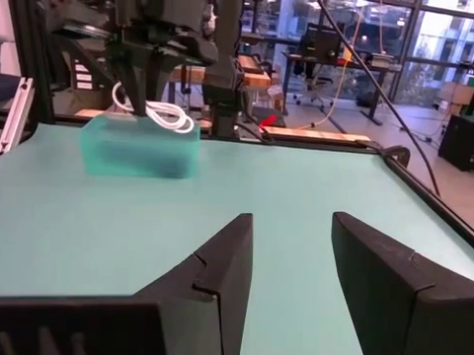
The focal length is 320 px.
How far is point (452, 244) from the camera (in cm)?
45.2
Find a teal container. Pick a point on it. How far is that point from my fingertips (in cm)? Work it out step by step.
Where the fingertips would meet: at (300, 228), depth ≈ 10.9 cm
Teal container: at (129, 148), depth ≈ 49.7 cm
Forward = object depth − fingertip depth = 49.7 − 10.9 = 38.8 cm
Right of the fingertips ≈ -22.7 cm
Down from the fingertips ≈ -5.8 cm
Distance = √(forward² + right² + down²) = √(38.8² + (-22.7)² + (-5.8)²) = 45.3 cm
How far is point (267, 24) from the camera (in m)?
3.858
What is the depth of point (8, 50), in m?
2.500
